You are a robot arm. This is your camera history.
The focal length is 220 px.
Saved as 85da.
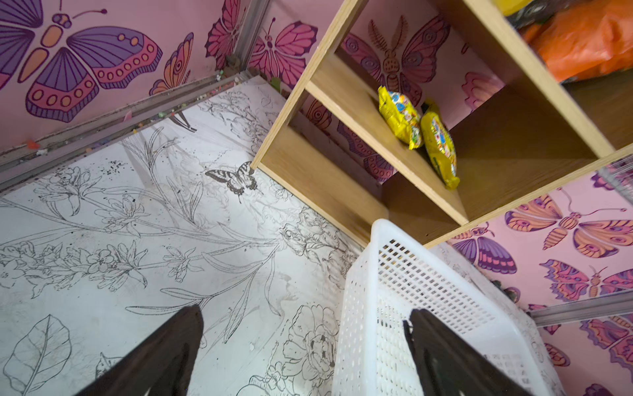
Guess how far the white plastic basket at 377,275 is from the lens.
About 0.277 m
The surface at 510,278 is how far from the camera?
About 0.686 m
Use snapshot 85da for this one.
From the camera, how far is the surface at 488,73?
About 0.447 m
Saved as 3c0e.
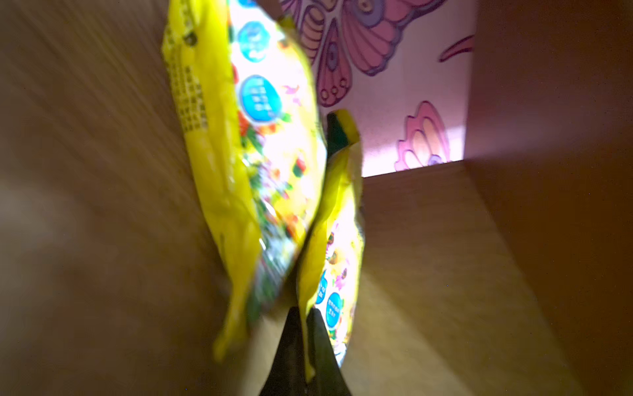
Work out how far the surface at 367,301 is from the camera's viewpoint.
About 0.178 m
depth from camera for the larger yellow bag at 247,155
About 0.068 m
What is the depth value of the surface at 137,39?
About 0.067 m
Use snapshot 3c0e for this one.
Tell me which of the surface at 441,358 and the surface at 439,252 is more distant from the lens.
The surface at 439,252
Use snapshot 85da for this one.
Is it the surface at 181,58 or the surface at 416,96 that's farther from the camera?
The surface at 416,96
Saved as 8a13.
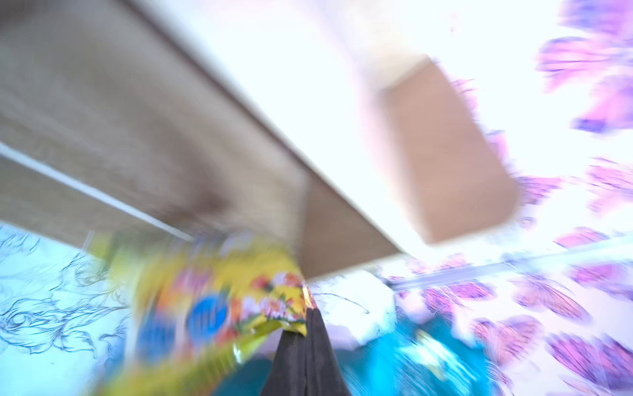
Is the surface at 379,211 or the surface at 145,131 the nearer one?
The surface at 379,211
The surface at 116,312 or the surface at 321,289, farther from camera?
The surface at 321,289
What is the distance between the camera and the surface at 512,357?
About 0.587 m
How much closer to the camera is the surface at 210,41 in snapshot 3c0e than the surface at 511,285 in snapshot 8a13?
0.600 m
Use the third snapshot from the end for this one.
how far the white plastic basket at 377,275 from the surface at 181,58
About 0.494 m
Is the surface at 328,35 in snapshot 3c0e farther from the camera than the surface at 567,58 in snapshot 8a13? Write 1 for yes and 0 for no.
0
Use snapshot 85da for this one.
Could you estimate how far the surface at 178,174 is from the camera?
About 0.312 m
